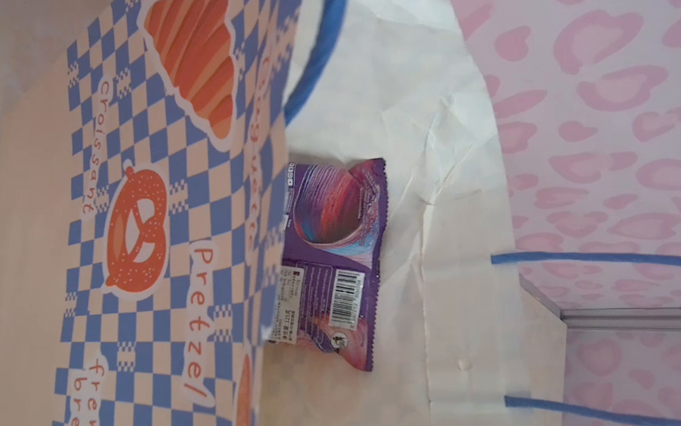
does pixel column 229, row 173 exceed 30 centimeters in distance from the camera
(yes/no)
=> no
Is the distance from the camera to pixel column 575, row 207 greater than the distance to pixel column 362, row 357? (yes/no)
=> yes
Which is nearer in depth, pixel column 630, row 401 or pixel column 373, row 102?
=> Pixel column 373, row 102 is closer to the camera.
Work out how far pixel column 402, row 219 is from the camera's viewpoint. Use centimeters.
=> 28.0 centimeters.
